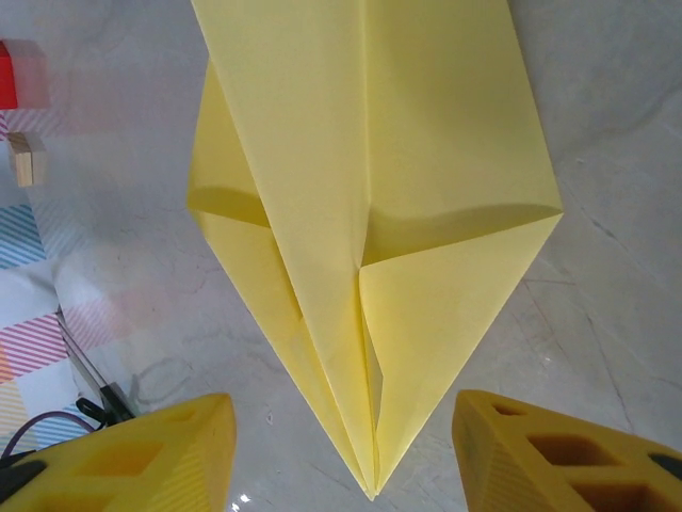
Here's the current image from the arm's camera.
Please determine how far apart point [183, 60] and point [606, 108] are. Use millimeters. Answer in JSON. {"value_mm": 165}
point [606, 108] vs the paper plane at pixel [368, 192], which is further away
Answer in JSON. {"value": "paper plane at pixel [368, 192]"}
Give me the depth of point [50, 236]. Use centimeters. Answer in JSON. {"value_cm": 50.3}
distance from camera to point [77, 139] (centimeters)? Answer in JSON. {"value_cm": 31.9}
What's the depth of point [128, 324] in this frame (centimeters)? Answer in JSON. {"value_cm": 36.2}
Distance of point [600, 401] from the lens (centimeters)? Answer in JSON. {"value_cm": 9.5}
